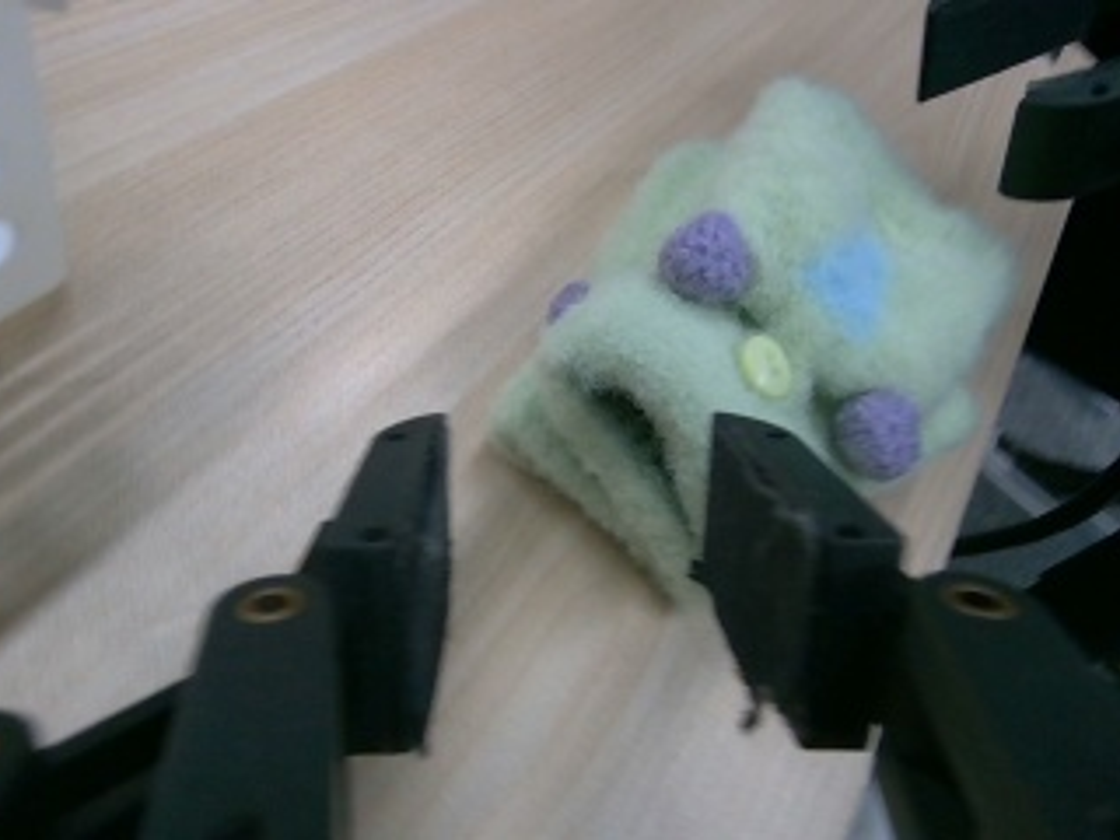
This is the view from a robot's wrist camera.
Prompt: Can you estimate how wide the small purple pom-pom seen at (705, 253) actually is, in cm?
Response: 1.5

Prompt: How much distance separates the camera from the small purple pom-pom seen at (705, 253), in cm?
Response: 13.4

